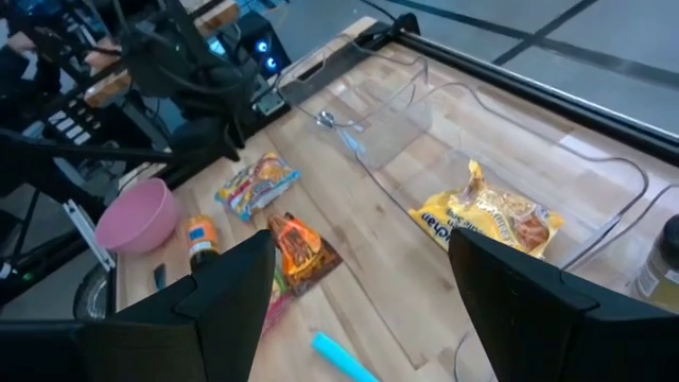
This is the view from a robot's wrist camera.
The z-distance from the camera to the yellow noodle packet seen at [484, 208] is 14.8 inches.
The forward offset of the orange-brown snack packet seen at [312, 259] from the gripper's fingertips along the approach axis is 12.5 inches.
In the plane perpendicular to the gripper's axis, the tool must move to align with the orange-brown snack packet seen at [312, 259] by 1.8 inches to the left and 8.0 inches down.
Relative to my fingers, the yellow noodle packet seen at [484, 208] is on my right.
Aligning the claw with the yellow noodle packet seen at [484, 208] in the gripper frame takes 5.8 inches to the right and 3.8 inches down.
